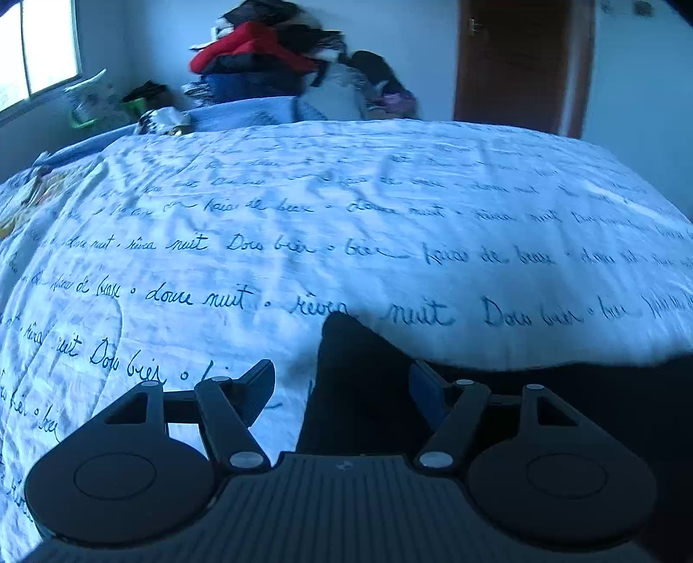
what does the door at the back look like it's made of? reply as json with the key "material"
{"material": "wood"}
Could you check which is nearer to the camera, the point at (x=447, y=64) or the spot near (x=360, y=381)?
The spot near (x=360, y=381) is in front.
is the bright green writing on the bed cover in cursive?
it's cursive, but dark, not green
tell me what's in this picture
a black gripper is over a bed with a script-printed cover and some black fabric on it, with a pile of clothes and a door in the background.
What is the direct line distance between the spot near (x=360, y=381) and the white quilt near (x=347, y=225)?
About 16.0 centimeters.
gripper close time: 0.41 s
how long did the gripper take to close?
0.41 s
I'd like the distance from the camera to the white quilt near (x=347, y=225).
About 27.9 centimeters.
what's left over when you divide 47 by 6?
the remainder is 5.
